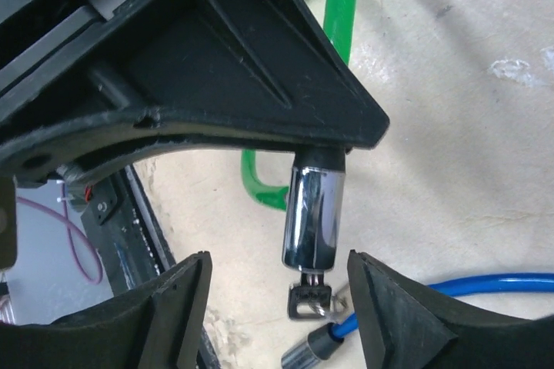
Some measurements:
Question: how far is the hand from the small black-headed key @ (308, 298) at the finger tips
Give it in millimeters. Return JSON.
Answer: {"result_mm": 25}

